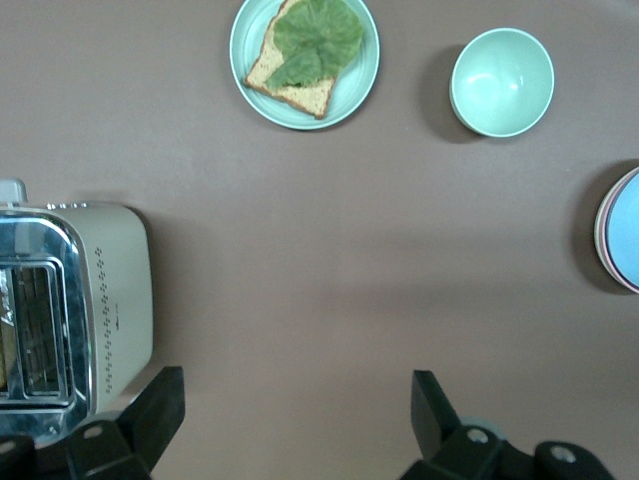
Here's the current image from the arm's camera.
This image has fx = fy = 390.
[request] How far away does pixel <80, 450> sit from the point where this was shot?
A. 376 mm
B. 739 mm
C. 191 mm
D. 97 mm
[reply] D
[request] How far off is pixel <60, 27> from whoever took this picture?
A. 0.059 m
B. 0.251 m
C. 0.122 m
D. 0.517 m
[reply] D
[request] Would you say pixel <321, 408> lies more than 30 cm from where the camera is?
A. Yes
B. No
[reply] A
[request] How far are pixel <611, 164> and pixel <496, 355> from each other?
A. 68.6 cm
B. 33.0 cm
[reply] B
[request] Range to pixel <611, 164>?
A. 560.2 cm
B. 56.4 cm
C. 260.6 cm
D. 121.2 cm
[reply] B
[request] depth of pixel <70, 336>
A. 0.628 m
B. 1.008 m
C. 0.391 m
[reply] C
